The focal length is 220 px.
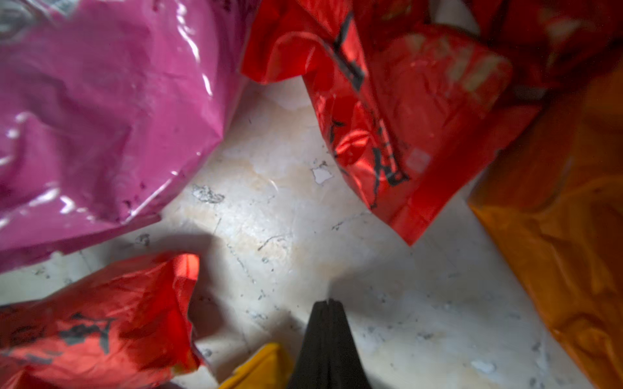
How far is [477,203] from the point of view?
0.086 m

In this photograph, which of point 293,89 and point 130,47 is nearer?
point 130,47

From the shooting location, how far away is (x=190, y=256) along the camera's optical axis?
92 mm

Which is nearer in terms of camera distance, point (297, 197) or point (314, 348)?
point (314, 348)

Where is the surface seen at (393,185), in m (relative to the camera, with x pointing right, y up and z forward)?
(0.022, 0.002, 0.062)

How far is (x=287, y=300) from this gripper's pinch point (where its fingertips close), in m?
0.016

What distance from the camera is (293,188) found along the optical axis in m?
0.094

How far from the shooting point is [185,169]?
0.196ft

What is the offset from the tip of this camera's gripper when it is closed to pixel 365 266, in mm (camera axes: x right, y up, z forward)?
(21, 20, 2)

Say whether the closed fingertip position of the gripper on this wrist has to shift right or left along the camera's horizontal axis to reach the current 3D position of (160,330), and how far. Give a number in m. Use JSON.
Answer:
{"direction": "left", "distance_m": 0.063}

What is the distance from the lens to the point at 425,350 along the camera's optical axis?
0.101 meters

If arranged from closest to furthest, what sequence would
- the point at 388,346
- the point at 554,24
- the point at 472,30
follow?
1. the point at 554,24
2. the point at 472,30
3. the point at 388,346

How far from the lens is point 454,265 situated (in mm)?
93

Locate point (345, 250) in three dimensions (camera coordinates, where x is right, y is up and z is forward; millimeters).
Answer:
(13, -24, 96)

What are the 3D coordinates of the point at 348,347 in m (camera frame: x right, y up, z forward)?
(0.010, -0.045, 0.067)

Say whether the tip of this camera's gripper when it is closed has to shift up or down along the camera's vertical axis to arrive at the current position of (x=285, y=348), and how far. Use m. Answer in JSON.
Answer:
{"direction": "down", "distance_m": 0.022}

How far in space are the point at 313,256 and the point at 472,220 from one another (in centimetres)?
6.7

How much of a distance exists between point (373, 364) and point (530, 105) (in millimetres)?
114

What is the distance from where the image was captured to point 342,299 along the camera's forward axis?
0.101 meters

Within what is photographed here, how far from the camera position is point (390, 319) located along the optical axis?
0.100 meters

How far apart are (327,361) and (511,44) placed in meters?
0.102

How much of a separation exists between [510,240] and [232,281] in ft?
0.392

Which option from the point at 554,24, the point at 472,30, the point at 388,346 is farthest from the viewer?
the point at 388,346

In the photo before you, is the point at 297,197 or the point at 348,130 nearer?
the point at 348,130

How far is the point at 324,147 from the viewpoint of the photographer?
9.0cm

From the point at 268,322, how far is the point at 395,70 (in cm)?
11.2

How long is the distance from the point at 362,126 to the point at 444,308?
0.086 m
